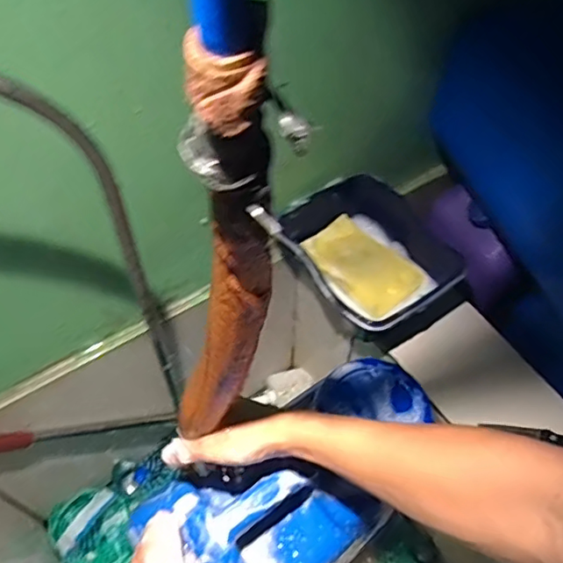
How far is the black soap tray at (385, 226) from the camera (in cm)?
68.5
